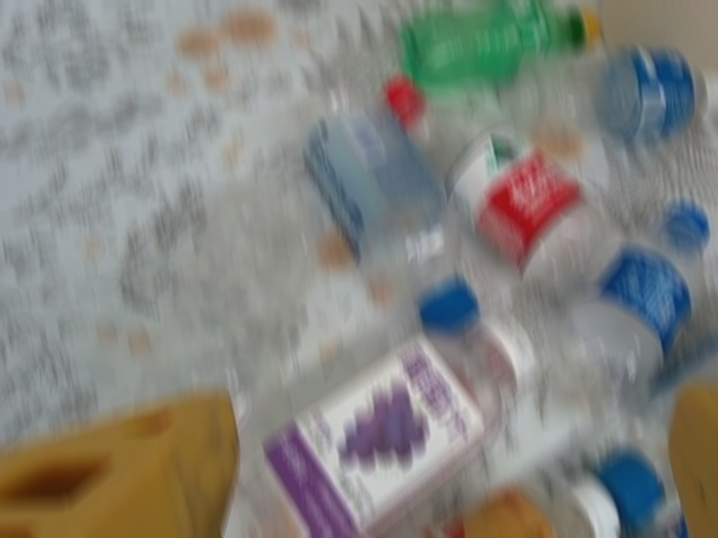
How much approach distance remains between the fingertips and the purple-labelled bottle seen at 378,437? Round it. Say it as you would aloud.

Five inches

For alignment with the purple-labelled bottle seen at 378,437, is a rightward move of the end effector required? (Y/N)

N

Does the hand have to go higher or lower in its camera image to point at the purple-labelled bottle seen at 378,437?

Down

